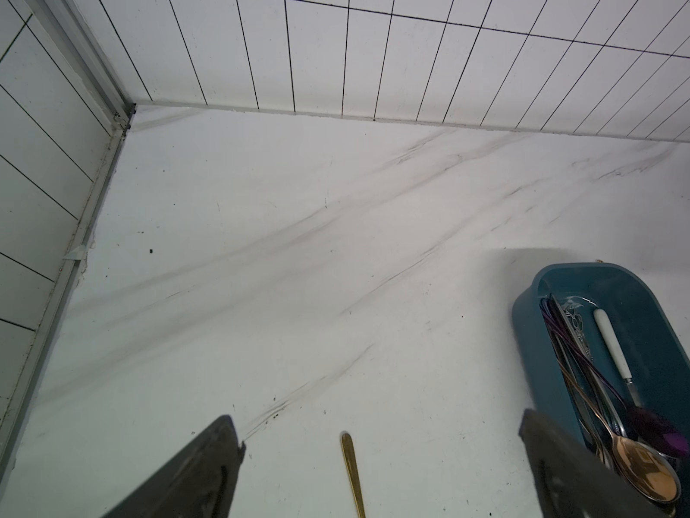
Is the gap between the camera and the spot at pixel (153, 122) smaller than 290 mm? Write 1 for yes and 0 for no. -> 0
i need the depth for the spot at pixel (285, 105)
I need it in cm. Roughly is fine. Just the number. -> 47
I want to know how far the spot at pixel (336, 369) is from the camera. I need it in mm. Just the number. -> 307
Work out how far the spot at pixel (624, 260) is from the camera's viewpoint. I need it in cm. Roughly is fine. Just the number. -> 40
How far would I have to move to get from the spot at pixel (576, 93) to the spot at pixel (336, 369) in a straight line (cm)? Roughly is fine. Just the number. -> 59
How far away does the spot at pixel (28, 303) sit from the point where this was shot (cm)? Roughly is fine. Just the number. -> 33
